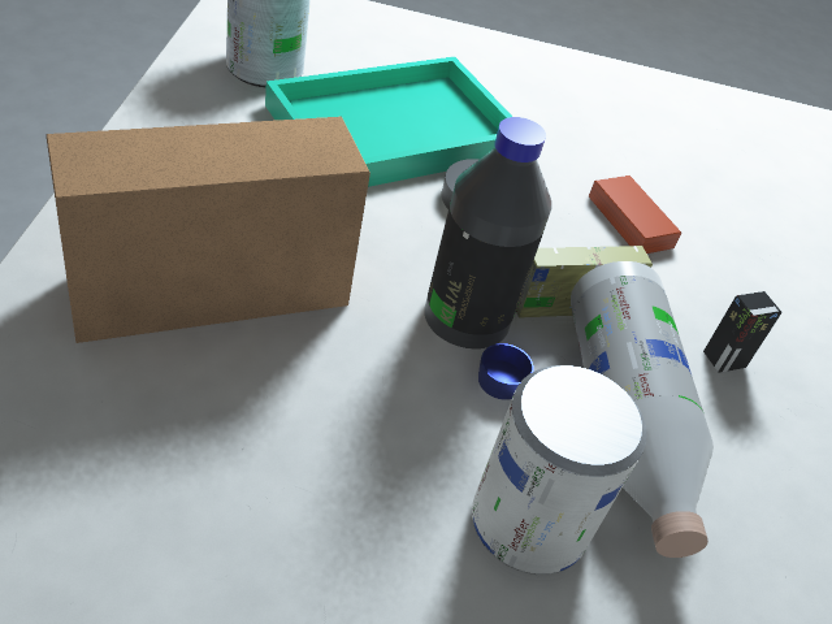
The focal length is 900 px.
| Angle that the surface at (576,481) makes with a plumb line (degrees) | 0 |
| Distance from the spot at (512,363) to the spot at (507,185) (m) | 0.140 |
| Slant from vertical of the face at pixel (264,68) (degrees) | 0 |
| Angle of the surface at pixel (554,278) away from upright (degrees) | 0 |
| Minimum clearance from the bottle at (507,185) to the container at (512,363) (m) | 0.013 |
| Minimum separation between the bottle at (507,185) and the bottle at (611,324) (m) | 0.039 |
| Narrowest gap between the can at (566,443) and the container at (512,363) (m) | 0.058 |
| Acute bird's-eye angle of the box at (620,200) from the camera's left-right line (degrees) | 66 |
